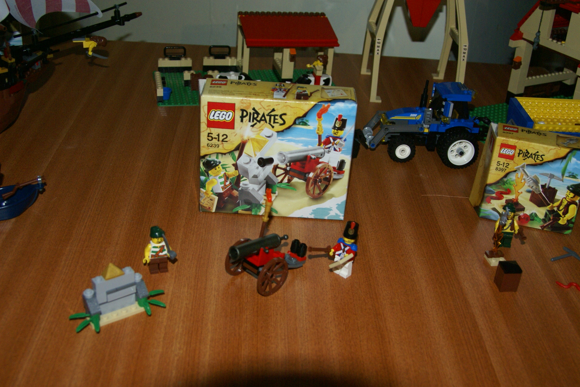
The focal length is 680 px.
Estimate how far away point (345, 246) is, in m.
0.564
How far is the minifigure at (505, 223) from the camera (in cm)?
63.3
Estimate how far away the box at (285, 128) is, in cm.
65.2
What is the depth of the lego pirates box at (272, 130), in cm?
65.2
